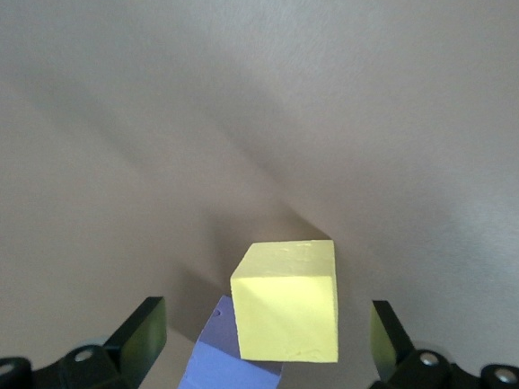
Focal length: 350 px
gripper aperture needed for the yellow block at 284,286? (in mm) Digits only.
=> 64
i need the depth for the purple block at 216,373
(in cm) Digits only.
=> 22.9
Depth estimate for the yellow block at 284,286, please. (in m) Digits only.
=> 0.209
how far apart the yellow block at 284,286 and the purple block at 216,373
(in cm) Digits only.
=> 8.0
